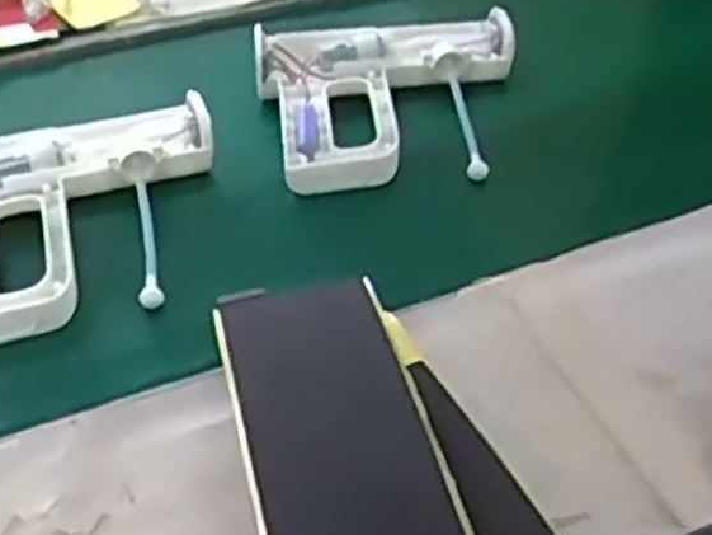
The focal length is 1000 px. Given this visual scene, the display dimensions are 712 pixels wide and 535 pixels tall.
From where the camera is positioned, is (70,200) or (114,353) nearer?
(114,353)

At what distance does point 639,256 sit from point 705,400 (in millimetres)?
118

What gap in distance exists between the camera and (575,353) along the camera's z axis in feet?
1.913

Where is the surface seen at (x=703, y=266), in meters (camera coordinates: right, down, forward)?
(0.226, -0.001, 0.653)

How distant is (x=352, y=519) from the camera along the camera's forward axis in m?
0.563

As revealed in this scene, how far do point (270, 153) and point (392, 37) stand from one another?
0.143 m

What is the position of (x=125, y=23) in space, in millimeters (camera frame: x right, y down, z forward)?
(-207, -218, 880)

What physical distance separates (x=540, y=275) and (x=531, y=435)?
123mm

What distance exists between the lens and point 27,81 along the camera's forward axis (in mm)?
816

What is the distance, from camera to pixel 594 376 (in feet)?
1.883

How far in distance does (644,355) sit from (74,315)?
34.8 cm

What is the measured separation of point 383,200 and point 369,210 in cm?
1.4

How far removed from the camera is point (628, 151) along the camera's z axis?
834 mm

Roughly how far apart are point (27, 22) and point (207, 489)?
52.3cm

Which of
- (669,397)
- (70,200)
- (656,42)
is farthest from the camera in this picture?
(656,42)

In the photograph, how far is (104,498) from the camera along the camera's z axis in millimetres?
510

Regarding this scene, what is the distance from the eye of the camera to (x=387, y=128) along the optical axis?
74.8cm

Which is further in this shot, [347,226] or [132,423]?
[347,226]

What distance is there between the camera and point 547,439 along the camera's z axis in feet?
1.763

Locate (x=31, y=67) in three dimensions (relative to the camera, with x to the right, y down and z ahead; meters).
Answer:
(-0.271, -0.166, 0.819)

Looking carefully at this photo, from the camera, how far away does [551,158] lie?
86.0 centimetres

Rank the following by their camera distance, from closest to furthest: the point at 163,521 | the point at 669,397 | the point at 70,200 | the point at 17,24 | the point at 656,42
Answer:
the point at 163,521 < the point at 669,397 < the point at 70,200 < the point at 656,42 < the point at 17,24

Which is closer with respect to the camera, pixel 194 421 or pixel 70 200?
pixel 194 421
